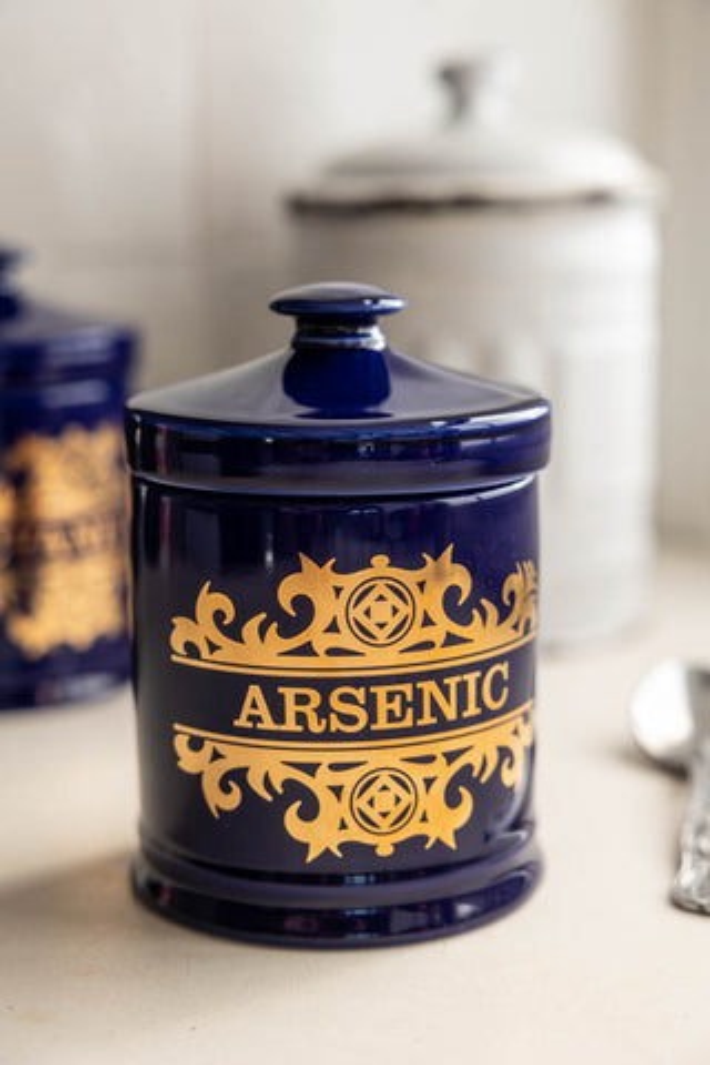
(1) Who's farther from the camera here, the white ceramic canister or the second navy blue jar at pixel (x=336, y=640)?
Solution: The white ceramic canister.
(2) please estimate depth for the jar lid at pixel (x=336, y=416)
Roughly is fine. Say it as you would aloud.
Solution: Twenty-three inches.
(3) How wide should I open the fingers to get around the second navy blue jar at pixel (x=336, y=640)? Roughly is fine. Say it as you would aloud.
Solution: Four inches.
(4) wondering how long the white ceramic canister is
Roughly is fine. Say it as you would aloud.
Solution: Eight inches.
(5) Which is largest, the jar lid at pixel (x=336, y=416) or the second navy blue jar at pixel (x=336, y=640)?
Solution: The second navy blue jar.
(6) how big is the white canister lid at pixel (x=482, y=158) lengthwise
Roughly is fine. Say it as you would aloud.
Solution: Five inches.
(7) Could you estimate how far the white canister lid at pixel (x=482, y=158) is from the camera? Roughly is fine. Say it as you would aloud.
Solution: Thirty-three inches.
